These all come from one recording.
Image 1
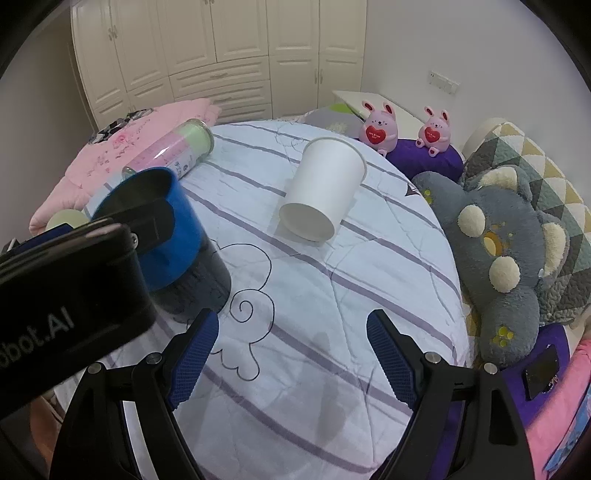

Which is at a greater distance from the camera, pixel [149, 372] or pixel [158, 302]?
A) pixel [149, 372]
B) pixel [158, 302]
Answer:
B)
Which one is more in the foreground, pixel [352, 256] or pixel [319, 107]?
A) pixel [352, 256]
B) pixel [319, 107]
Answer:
A)
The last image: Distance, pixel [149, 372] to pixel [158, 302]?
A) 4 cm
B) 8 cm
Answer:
B)
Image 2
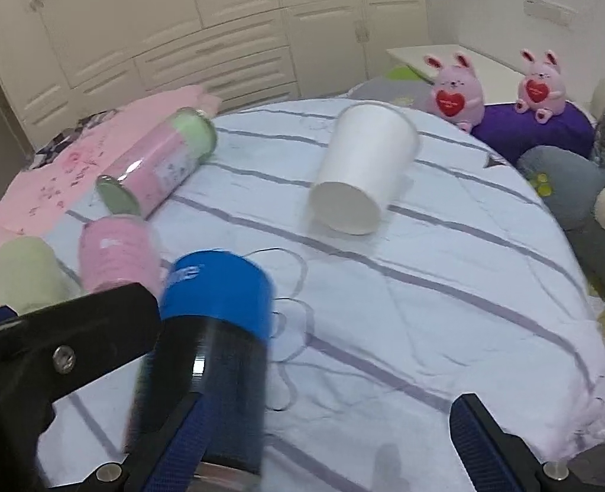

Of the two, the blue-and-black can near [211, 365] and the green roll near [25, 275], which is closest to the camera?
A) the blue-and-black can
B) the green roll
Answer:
A)
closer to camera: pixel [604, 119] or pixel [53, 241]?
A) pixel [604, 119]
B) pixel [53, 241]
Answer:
B)
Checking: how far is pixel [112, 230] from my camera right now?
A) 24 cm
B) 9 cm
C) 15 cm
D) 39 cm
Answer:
A)
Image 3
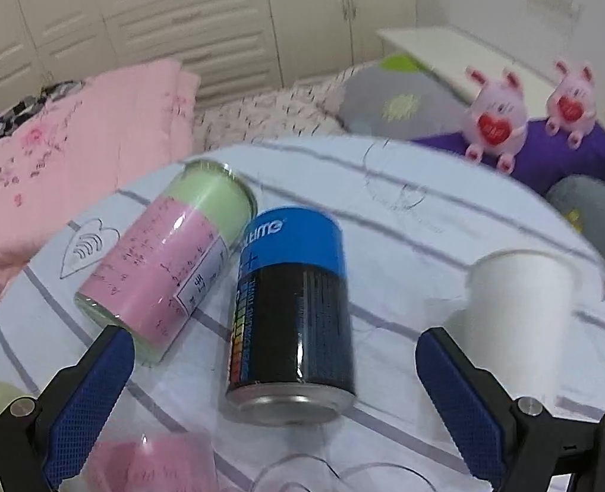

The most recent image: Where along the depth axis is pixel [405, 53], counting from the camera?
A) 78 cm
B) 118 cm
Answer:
B)
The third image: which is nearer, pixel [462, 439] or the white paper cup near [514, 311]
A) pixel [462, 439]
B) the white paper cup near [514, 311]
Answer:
A)
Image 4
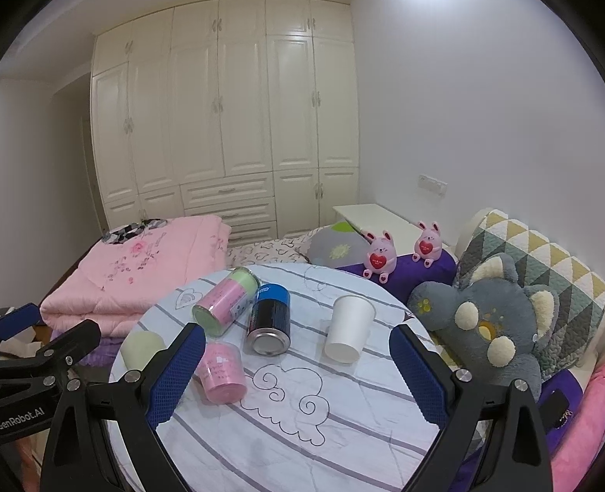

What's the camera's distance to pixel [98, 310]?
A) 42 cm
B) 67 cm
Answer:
B)
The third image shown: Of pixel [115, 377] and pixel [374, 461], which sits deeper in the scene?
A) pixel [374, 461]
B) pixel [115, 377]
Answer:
A)
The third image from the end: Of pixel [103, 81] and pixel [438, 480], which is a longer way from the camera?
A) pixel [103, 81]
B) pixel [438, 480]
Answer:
A)
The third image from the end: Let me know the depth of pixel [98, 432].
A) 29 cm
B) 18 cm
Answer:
B)
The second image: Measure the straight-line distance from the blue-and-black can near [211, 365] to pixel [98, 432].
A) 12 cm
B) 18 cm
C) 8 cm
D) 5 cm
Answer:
A)
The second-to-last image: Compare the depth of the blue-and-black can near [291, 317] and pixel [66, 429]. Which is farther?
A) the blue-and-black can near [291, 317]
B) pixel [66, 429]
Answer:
A)
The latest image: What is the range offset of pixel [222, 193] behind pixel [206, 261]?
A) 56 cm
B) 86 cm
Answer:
B)
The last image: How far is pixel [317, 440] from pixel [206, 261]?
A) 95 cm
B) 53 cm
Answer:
A)
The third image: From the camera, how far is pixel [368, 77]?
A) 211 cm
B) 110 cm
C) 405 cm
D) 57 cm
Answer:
B)
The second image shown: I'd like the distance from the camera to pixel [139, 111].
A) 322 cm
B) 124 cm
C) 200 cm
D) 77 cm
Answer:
B)
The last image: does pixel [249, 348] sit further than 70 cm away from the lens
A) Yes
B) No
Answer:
B)
